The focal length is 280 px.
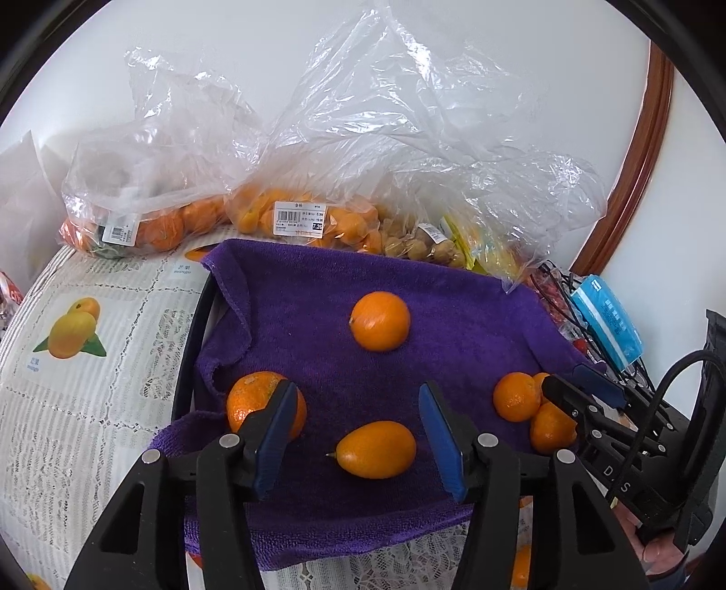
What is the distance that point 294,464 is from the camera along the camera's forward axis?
13.3 centimetres

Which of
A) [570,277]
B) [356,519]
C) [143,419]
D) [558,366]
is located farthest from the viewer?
[570,277]

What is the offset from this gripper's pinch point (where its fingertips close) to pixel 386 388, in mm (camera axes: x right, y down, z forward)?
(20, 15, 56)

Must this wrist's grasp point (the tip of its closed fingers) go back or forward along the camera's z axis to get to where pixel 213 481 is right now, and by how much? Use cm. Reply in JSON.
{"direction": "back", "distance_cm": 7.4}

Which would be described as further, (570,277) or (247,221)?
(570,277)

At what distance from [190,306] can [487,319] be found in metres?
0.287

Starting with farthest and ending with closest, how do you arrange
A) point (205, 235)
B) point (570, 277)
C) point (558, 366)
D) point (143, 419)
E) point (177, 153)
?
point (570, 277)
point (205, 235)
point (558, 366)
point (177, 153)
point (143, 419)

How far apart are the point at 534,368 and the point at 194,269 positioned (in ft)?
1.123

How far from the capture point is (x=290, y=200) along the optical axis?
0.264m

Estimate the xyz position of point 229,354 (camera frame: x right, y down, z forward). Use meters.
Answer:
(-0.081, 0.024, 0.161)

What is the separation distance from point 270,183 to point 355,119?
14.0 cm

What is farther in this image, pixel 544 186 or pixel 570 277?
pixel 570 277

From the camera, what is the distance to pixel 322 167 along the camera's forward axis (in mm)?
227

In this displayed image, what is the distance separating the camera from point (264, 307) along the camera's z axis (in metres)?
0.207

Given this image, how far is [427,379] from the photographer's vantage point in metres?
0.202

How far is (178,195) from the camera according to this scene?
0.153 meters

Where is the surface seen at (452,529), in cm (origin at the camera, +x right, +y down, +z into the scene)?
(5.7, 13.0, 12.6)

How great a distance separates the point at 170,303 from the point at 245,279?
66 millimetres

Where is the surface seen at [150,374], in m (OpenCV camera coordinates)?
(-0.136, 0.039, 0.143)

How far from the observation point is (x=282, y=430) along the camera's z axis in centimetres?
9.1

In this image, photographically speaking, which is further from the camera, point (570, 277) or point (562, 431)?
point (570, 277)

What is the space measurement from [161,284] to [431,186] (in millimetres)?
270

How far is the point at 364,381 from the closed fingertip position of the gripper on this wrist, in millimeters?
57

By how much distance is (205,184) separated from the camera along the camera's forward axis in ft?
0.488

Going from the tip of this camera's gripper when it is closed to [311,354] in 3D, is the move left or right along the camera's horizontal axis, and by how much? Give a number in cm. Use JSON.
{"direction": "left", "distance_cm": 3.3}

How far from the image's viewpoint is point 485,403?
19.8cm

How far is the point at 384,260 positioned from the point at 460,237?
0.470ft
